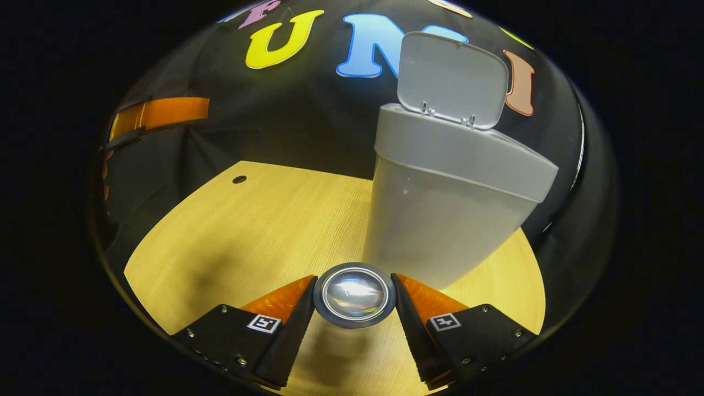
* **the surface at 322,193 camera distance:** 48.8 centimeters
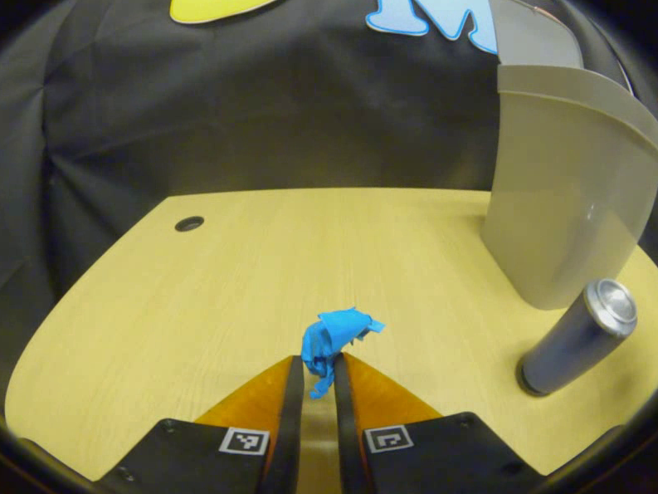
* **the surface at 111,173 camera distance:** 50.5 centimeters
